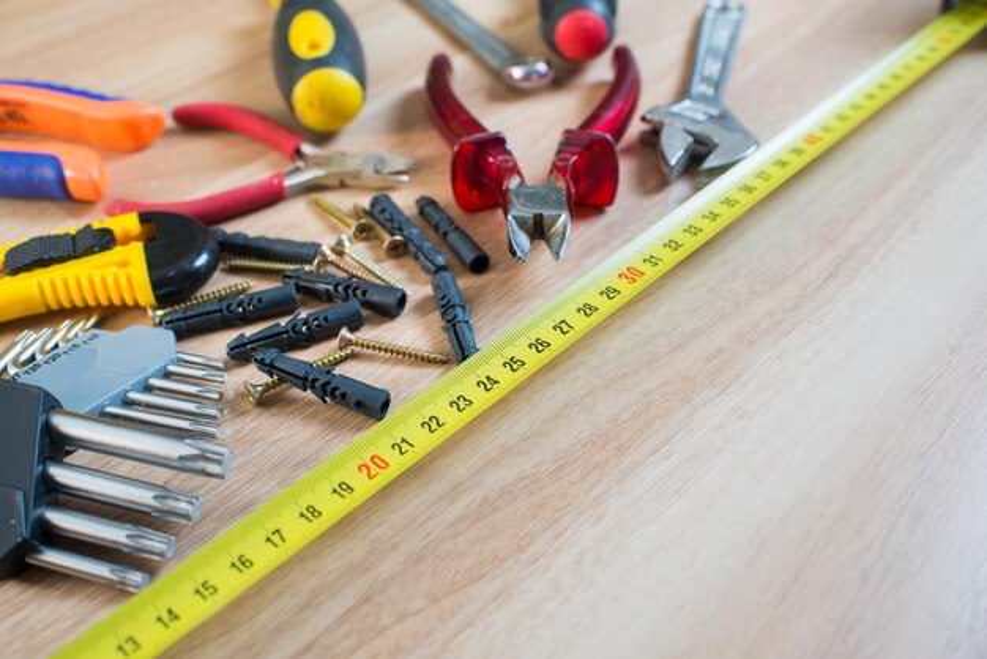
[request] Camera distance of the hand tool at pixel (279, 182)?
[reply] 0.498 m
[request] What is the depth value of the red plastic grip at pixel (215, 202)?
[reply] 0.490 m
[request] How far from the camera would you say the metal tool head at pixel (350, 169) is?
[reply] 0.506 m
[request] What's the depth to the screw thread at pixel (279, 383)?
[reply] 0.431 m
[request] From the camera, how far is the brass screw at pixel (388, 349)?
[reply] 0.440 m
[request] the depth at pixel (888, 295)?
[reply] 0.447 m
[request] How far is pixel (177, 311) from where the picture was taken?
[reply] 0.452 m
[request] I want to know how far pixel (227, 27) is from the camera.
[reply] 0.604 m
